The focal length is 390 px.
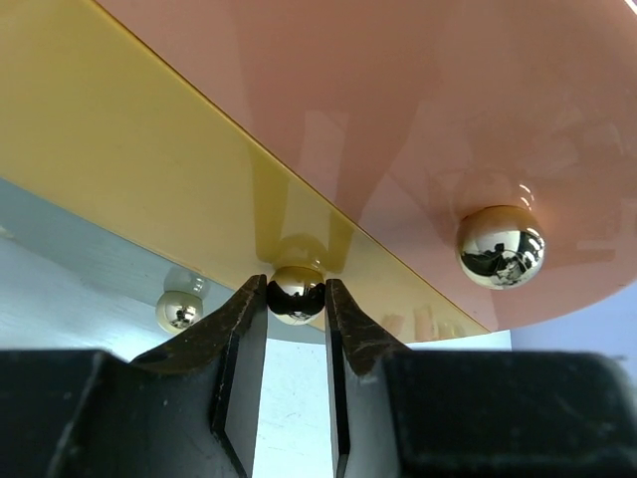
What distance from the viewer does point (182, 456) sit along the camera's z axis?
62 mm

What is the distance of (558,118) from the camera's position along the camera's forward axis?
81mm

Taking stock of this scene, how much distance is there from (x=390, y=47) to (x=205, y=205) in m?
0.077

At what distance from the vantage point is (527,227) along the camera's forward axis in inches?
4.06

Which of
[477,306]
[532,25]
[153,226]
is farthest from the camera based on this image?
[477,306]

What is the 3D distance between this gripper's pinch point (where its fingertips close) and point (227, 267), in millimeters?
35

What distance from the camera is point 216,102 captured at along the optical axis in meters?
0.089

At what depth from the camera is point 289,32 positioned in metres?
0.073

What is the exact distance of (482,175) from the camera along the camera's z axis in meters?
0.097

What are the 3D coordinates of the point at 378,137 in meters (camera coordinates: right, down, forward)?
(0.016, -0.024, 0.091)

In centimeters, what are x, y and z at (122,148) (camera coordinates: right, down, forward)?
(-5.2, -2.6, 10.8)

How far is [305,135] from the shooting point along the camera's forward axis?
0.094 meters

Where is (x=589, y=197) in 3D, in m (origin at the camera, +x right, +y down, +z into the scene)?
(0.072, -0.012, 0.100)

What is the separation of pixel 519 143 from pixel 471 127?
12 millimetres

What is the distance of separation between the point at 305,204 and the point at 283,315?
0.167 feet

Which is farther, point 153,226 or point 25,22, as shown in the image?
point 153,226

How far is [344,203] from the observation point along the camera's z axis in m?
0.114

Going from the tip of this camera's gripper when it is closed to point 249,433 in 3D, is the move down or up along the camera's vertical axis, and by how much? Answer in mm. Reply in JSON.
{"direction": "down", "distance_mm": 36}

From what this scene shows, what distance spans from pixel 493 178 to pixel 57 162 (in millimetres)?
124

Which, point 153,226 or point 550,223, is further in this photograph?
point 153,226

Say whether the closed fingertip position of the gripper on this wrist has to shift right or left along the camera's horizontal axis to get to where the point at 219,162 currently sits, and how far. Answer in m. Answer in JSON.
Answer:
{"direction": "left", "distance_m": 0.020}

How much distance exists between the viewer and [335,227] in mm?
126

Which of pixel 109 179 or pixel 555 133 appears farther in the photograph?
pixel 109 179

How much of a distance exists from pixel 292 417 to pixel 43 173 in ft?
0.864

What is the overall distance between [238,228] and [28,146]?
0.065m

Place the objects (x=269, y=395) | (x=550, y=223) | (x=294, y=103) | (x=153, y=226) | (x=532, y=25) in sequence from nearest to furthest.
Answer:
(x=532, y=25) < (x=294, y=103) < (x=550, y=223) < (x=153, y=226) < (x=269, y=395)

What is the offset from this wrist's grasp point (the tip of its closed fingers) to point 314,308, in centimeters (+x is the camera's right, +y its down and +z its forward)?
(0.6, 0.8, -0.2)
